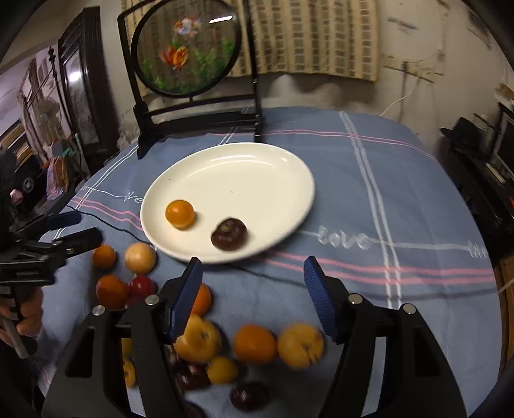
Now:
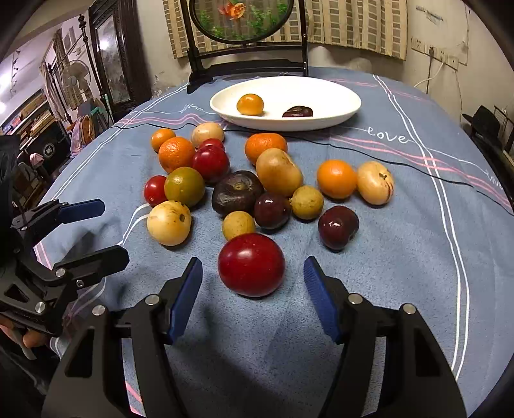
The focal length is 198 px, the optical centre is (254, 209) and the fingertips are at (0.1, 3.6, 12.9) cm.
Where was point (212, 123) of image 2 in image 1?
[143, 244]
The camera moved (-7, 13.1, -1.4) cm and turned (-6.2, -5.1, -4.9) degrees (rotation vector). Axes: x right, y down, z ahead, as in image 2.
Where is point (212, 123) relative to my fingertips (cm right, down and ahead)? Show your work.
Same point in image 1: (143, 244)
Lens distortion: too large to triangulate
Depth ≈ 24.8 cm
Right of the camera ≈ -5.8 cm
Down from the camera ≈ -11.8 cm
Offset = (right, down, depth) - fingertips = (-5.8, -11.8, 24.8) - (0.1, 3.6, 12.9) = (-5.9, -15.4, 11.9) cm
Between the fingers? no
